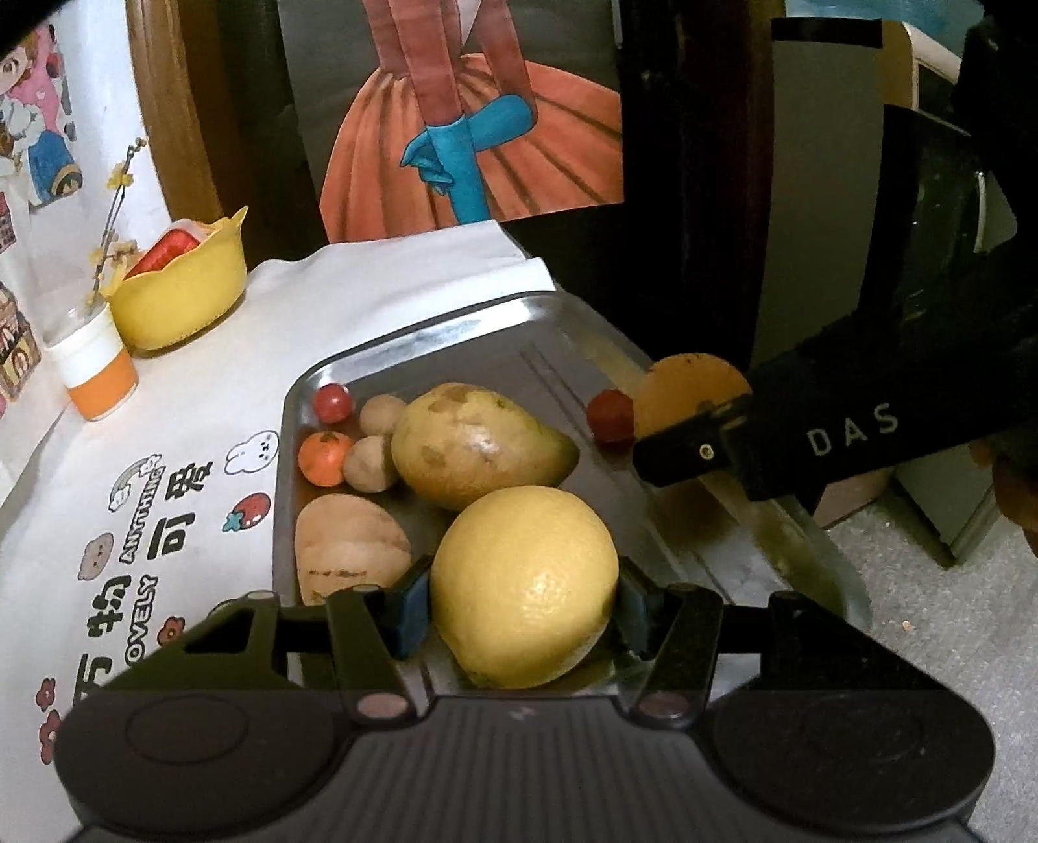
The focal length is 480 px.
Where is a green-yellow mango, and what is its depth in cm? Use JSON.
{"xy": [473, 444], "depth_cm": 17.7}
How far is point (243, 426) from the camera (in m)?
0.288
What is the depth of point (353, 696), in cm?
6.0
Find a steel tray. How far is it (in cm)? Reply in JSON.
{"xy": [415, 344], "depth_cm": 31.5}
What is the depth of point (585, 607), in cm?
11.6
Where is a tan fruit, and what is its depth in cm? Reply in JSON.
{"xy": [350, 551], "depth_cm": 14.7}
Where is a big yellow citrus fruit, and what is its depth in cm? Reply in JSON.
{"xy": [525, 583], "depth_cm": 11.5}
